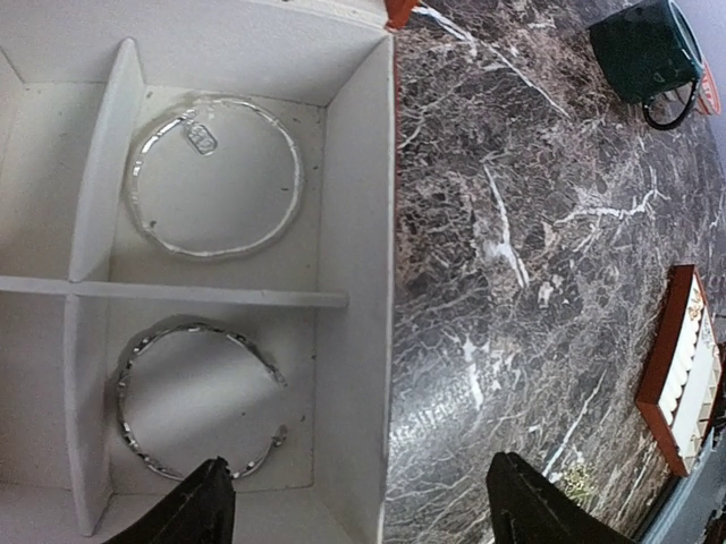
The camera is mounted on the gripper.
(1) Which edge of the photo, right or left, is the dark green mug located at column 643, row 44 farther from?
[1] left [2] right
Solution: 1
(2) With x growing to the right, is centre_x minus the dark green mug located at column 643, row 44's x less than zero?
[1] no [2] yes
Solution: 2
